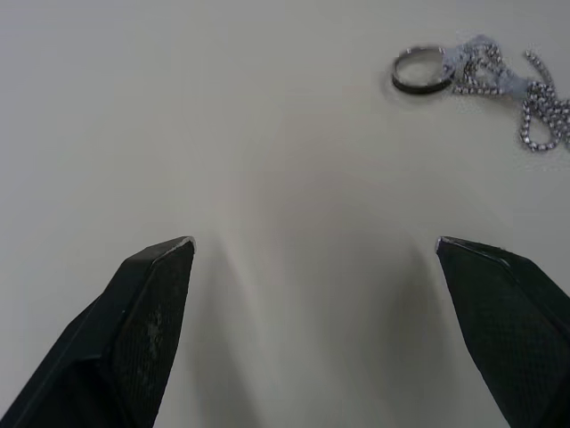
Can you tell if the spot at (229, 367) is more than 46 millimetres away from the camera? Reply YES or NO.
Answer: YES
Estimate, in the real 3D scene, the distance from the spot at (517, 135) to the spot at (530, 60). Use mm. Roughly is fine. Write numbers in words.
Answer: thirty-six millimetres
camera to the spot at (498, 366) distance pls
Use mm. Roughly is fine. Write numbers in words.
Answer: seventy-two millimetres
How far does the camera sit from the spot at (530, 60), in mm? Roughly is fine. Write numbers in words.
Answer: one hundred forty-two millimetres
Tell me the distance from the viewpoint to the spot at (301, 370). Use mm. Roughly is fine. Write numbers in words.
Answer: one hundred twelve millimetres
